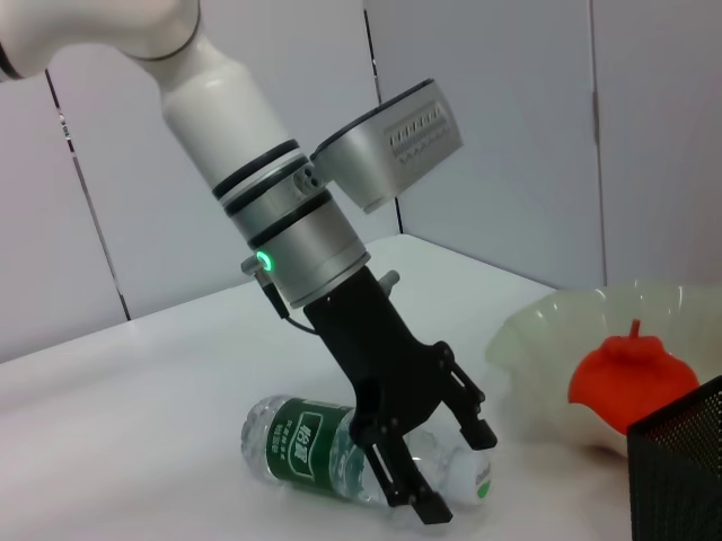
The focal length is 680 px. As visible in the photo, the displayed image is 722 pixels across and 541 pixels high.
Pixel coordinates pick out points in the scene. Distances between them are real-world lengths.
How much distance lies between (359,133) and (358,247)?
7.0 centimetres

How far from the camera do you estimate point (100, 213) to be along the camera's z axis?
849mm

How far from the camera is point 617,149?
1.994 feet

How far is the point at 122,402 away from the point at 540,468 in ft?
1.346

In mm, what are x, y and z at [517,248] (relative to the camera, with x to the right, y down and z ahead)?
(170, -27, 783)

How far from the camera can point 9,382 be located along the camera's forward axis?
0.763m

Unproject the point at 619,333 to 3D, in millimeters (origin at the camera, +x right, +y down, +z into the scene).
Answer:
(213, 52, 584)

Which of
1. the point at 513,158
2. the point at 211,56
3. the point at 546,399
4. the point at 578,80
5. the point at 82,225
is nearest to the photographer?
the point at 211,56

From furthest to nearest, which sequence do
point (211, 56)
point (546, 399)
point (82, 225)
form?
point (82, 225)
point (546, 399)
point (211, 56)

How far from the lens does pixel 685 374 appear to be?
0.457 meters

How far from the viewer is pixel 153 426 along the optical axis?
2.033 feet

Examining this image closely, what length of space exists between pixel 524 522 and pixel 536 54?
0.437m

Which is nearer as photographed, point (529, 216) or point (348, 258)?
point (348, 258)

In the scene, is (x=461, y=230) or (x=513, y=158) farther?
(x=461, y=230)

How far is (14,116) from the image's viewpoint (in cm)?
78.6

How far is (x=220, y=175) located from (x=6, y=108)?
1.751ft

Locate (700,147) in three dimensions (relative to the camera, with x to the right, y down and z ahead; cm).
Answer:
(25.6, -9.7, 53.3)

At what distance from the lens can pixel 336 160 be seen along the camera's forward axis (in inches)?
14.49

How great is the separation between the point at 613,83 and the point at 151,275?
1.977 feet

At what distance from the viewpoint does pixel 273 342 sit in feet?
2.444

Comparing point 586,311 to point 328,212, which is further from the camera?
point 586,311

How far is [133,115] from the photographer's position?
840 mm

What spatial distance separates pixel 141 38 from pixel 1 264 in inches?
22.05
